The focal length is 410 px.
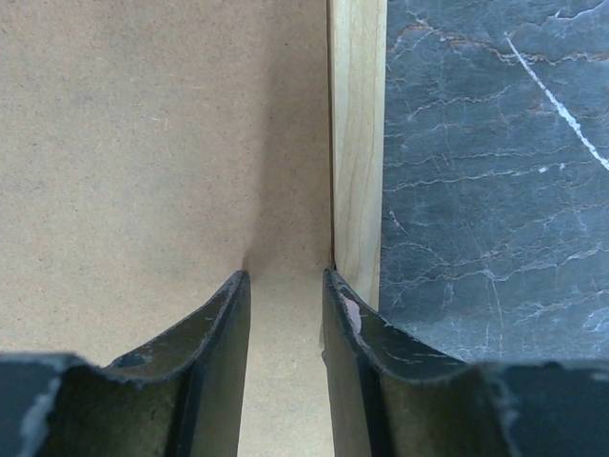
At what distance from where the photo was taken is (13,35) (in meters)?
0.12

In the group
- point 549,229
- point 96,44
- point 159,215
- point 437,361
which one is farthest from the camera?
point 549,229

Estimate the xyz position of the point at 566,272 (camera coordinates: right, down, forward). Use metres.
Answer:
(0.108, 0.018, 0.172)

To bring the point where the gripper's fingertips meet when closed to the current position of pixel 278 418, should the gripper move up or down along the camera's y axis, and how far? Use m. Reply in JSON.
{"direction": "down", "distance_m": 0.067}

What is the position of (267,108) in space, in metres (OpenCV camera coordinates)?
(-0.012, -0.039, 0.133)

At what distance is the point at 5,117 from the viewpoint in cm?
12.7

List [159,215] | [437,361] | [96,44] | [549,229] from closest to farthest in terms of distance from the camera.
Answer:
1. [437,361]
2. [96,44]
3. [159,215]
4. [549,229]

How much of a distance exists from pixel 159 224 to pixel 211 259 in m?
0.02

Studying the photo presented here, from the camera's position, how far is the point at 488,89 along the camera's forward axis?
0.463 feet

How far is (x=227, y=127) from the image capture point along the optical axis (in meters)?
0.13

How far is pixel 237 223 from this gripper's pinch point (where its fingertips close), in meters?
0.03

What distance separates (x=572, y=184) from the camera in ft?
0.52

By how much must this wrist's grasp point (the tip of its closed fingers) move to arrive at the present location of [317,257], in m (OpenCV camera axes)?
(0.012, -0.008, 0.005)

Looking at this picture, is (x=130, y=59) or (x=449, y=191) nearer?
(x=130, y=59)

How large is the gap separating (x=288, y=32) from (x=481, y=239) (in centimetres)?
10.5

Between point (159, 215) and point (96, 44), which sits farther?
point (159, 215)

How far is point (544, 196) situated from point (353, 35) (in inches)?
3.74

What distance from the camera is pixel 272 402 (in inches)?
7.14

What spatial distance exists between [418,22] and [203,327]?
11.3 cm

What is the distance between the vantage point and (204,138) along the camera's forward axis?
13.5 centimetres

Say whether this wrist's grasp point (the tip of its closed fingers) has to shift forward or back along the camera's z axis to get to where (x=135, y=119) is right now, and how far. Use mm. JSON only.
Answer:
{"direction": "back", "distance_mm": 18}

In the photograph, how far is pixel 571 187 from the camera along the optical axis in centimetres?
15.7

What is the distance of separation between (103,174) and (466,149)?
0.417ft

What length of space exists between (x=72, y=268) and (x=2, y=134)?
0.05 m

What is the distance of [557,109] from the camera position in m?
0.15

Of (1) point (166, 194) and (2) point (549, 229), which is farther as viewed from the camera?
(2) point (549, 229)

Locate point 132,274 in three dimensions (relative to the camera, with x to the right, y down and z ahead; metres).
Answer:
(-0.064, 0.017, 0.151)
